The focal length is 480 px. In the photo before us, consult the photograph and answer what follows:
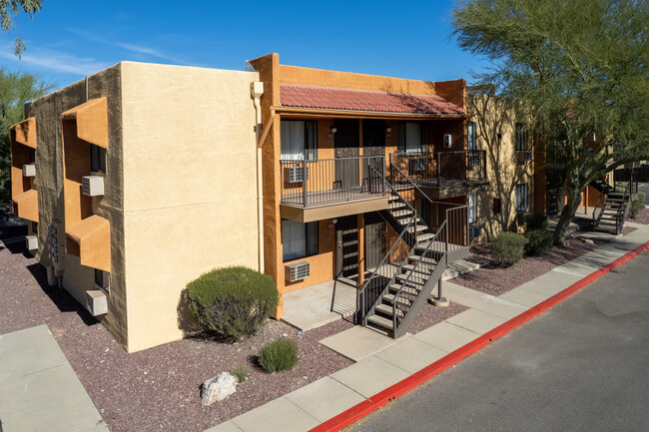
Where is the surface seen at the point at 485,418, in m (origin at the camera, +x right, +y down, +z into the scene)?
(2.57, 3.24, 7.66)

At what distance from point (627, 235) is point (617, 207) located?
7.12 ft

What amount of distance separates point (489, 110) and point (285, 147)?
9.79 metres

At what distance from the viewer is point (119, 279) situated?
10.1 m

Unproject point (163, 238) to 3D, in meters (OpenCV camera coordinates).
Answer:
(-3.42, 0.49, 10.20)

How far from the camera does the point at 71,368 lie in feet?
31.0

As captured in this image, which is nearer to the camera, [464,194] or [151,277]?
[151,277]

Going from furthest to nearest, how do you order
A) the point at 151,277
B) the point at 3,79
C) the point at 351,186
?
the point at 3,79 > the point at 351,186 > the point at 151,277

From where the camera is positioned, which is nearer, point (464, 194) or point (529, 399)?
point (529, 399)

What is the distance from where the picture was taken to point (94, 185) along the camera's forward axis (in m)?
10.3

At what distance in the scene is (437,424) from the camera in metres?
7.54

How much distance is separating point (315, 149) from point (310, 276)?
3694 millimetres

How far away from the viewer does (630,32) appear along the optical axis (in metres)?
15.6

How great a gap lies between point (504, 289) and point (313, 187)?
6304 mm

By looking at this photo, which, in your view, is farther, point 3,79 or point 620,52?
point 3,79

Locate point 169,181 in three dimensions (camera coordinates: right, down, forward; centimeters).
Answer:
(-329, -74, 1016)

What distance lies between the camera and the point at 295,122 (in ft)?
43.2

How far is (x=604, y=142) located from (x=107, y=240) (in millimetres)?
16172

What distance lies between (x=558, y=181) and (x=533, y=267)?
10471mm

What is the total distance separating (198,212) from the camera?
34.9ft

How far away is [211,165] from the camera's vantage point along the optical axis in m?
10.7

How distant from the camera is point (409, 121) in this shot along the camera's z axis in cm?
1631

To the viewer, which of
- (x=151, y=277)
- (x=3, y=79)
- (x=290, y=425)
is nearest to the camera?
(x=290, y=425)
